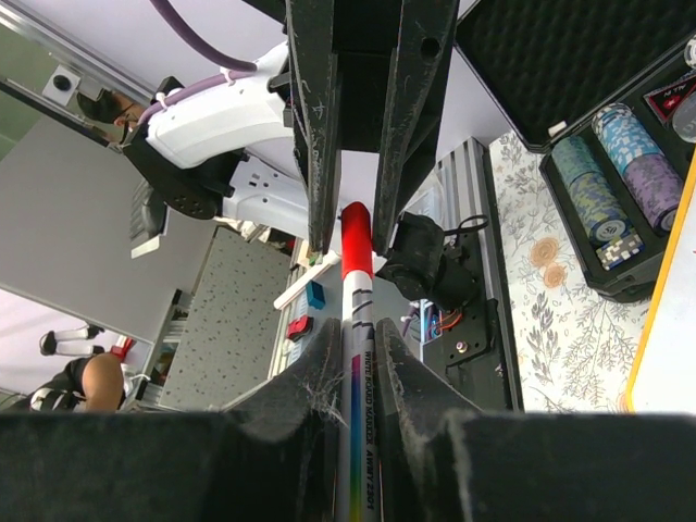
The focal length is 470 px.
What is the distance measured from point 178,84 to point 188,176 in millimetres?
90

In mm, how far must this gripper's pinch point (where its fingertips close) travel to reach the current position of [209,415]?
117

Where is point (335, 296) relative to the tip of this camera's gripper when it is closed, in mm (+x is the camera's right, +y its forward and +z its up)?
(-28, 783, -50)

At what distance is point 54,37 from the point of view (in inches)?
28.31

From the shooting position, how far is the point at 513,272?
582 millimetres

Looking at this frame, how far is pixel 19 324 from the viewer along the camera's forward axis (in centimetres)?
276.4

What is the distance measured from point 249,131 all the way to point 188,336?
212.9 cm

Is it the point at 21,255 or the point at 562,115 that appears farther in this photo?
the point at 21,255

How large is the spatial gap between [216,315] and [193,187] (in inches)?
81.75

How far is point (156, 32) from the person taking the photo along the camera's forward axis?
700mm

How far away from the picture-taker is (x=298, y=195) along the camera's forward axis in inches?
20.51

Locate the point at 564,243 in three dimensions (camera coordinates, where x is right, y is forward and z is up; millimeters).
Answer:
(253, 538, 21)

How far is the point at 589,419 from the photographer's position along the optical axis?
0.032 meters

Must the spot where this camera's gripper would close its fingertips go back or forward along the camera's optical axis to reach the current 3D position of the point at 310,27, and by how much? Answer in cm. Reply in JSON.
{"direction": "forward", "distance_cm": 3.3}

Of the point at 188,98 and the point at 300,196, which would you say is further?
the point at 300,196

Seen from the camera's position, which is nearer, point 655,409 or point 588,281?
point 655,409

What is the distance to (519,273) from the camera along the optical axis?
0.574m

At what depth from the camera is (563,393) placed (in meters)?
0.454

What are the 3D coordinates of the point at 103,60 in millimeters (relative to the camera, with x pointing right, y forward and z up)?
(-385, 752, 317)

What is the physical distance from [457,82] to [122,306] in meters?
2.098

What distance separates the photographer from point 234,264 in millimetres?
2651

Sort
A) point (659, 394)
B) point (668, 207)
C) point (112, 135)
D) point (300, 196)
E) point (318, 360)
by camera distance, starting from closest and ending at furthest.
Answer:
point (318, 360)
point (659, 394)
point (668, 207)
point (300, 196)
point (112, 135)

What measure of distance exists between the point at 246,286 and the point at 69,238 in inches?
34.61

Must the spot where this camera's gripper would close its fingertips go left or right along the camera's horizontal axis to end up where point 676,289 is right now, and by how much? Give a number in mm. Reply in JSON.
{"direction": "right", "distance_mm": 202}

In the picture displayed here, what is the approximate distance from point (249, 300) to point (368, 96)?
244.1cm

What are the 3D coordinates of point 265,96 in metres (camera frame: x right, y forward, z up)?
(-0.062, 0.362, 0.126)

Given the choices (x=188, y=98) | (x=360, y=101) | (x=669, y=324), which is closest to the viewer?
(x=360, y=101)
